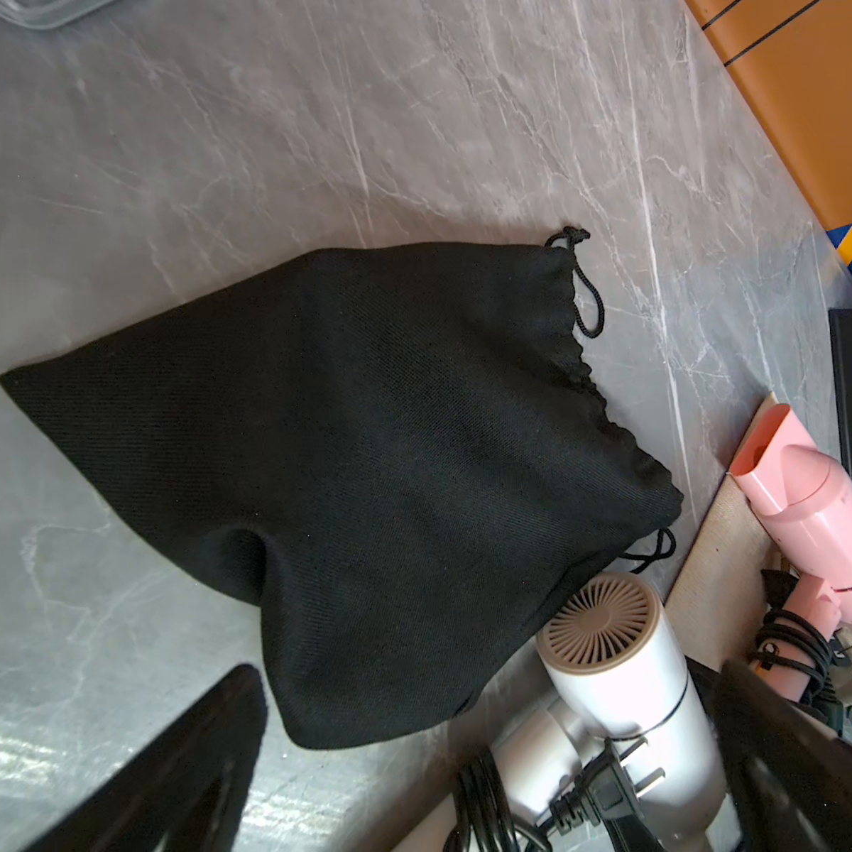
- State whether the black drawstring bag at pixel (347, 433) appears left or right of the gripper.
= left
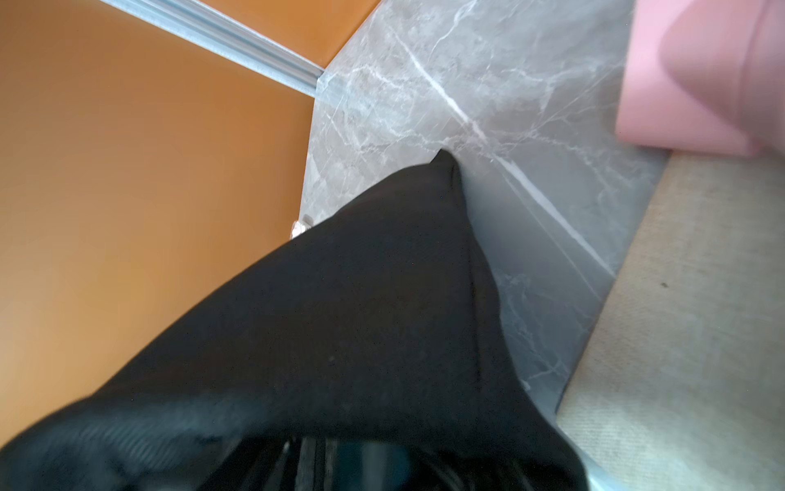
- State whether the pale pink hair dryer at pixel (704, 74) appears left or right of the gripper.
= right
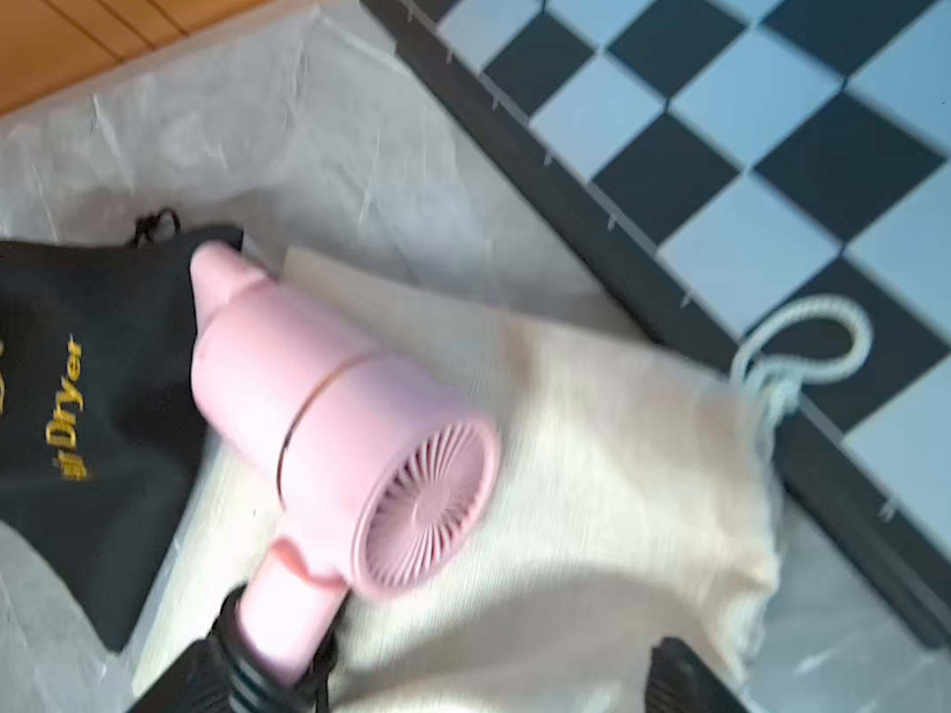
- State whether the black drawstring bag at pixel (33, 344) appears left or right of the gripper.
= left
